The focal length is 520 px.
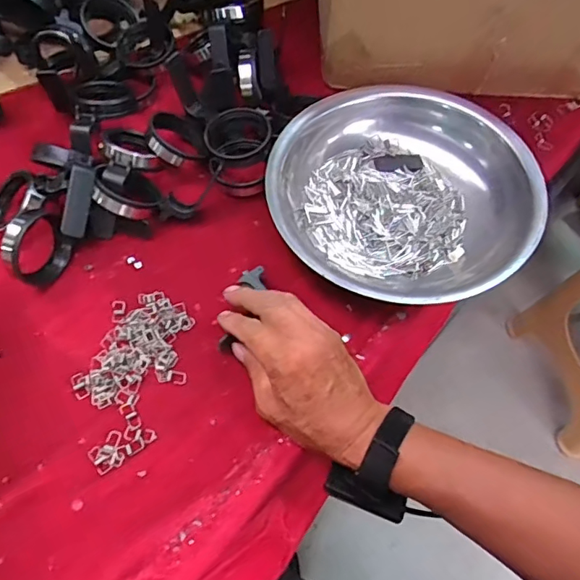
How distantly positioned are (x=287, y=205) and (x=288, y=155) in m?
0.054

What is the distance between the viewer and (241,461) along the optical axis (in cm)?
42.0

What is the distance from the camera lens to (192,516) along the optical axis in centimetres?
40.1

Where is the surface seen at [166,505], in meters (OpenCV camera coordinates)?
(-0.096, 0.168, 0.404)

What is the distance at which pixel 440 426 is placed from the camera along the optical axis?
1025 mm

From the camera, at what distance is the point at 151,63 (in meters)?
0.590

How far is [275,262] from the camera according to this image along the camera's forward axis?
50.2 cm

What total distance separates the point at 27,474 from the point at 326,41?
20.06 inches

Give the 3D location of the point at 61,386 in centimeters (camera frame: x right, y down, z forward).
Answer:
(-19.6, 8.3, 44.8)

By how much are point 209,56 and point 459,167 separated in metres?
0.307

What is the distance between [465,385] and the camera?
0.993 metres

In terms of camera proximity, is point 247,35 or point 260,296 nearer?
point 260,296

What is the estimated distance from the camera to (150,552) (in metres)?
0.390

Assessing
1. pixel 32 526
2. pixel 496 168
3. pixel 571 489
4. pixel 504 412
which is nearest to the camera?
pixel 571 489

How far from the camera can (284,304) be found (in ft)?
1.379

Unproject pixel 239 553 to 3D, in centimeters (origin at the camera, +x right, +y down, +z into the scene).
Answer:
(-3.9, 20.7, 40.8)

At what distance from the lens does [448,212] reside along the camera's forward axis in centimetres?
50.9

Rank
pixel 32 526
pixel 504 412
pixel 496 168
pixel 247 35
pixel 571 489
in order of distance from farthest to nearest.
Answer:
pixel 504 412
pixel 247 35
pixel 496 168
pixel 32 526
pixel 571 489

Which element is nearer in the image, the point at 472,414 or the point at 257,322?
the point at 257,322

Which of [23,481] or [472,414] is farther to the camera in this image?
[472,414]

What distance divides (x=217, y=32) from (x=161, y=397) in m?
0.405

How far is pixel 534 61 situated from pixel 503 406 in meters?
0.622

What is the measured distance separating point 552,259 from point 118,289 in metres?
0.838
